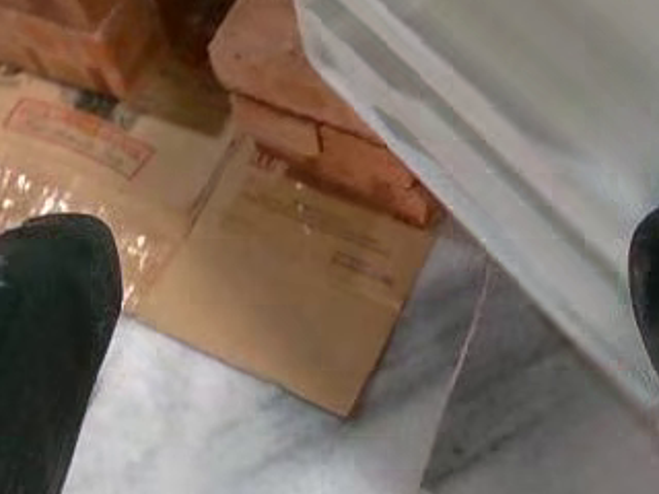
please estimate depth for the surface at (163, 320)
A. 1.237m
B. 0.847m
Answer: B
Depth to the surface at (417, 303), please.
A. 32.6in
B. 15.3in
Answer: A
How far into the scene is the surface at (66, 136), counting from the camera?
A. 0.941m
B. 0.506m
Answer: A
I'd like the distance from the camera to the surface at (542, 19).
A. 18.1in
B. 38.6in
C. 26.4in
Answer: A
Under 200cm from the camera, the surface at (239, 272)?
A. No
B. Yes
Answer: B
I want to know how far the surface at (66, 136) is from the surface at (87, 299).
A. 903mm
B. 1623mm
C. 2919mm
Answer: A
